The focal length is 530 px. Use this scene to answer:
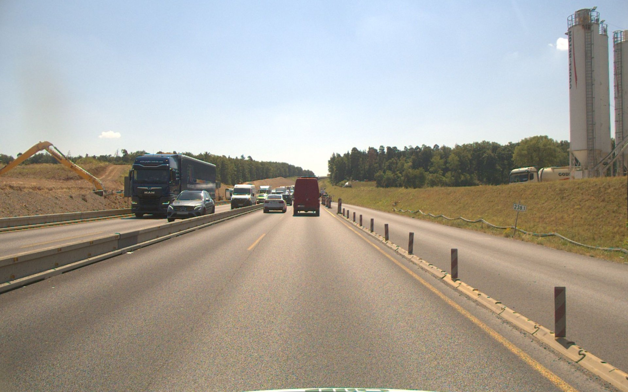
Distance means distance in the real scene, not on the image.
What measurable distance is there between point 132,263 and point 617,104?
6251 centimetres

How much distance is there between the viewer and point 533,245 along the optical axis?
1686 cm

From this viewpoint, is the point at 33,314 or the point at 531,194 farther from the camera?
the point at 531,194

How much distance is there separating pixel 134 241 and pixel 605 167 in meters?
56.0

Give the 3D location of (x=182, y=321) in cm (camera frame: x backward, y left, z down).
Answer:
(-638, 166, 148)

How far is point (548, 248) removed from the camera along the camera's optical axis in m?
16.2

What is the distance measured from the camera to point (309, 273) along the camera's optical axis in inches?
410

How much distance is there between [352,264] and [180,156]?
2683 cm

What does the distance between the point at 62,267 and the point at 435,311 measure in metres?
6.94

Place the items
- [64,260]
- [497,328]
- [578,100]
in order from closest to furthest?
[497,328]
[64,260]
[578,100]

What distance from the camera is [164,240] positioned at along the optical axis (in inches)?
668

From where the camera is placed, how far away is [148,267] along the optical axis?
1098 cm

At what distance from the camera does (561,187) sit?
1113 inches

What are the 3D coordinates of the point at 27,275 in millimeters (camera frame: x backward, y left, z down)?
(-8703, 4809, 1294)

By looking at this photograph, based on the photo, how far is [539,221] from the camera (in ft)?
85.3

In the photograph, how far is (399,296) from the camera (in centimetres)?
808

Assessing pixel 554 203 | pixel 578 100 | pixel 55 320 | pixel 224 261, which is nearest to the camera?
pixel 55 320

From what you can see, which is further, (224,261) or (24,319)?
(224,261)

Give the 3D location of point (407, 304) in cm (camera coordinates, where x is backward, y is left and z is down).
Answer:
(-751, -125, 151)

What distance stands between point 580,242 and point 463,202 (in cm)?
2262

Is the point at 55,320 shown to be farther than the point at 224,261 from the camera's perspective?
No

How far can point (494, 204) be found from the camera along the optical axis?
35.1m

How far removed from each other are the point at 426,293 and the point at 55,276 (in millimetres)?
6559
